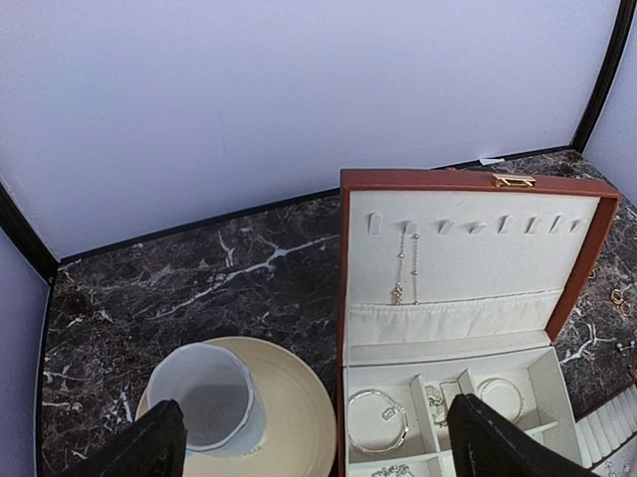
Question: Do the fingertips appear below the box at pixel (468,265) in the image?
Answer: Yes.

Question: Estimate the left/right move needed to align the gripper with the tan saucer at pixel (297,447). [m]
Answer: 0.015 meters left, more or less.

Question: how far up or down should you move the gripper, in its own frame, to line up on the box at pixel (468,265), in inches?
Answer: The gripper should go 1.4 inches down.

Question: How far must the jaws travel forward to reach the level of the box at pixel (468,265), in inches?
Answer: Something like 6.3 inches.

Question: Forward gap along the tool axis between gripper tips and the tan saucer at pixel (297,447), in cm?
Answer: 11.5 centimeters.

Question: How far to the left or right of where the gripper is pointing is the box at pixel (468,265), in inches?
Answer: Should be 4.8 inches right.

